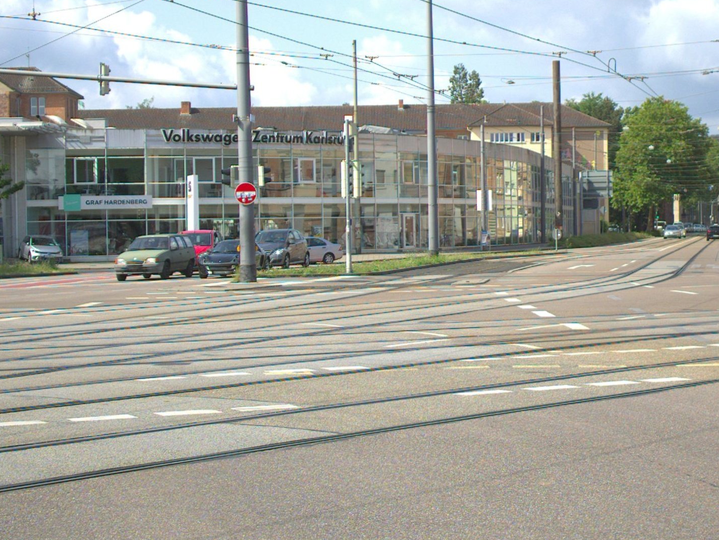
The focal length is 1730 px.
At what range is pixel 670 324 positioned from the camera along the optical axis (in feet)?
87.6

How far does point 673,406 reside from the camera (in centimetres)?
1466

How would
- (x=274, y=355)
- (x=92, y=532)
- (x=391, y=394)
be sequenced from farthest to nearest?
(x=274, y=355) → (x=391, y=394) → (x=92, y=532)

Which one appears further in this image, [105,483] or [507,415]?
[507,415]

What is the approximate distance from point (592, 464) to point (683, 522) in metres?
1.98

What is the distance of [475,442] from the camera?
12.5m

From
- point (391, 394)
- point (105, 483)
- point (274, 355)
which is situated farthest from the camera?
point (274, 355)

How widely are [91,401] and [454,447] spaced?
475 cm

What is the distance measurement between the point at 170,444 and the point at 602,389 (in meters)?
5.15

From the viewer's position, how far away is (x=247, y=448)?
473 inches

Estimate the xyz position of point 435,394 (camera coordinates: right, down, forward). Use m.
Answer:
(0.70, 1.14, 15.95)

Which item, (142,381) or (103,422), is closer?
(103,422)

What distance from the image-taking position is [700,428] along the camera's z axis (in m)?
13.2

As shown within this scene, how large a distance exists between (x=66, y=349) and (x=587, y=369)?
7.73 metres

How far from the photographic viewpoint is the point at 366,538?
28.8 feet

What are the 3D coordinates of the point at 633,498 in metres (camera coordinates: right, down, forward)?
(1.60, 1.32, 10.05)

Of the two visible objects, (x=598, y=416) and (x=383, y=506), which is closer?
(x=383, y=506)

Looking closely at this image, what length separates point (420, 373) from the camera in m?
18.2

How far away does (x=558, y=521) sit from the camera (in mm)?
9300

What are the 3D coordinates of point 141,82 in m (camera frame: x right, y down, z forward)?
(-6.14, -5.25, 48.84)

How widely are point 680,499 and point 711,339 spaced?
1329cm

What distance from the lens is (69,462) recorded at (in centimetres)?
1143

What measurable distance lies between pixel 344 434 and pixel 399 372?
18.9 feet
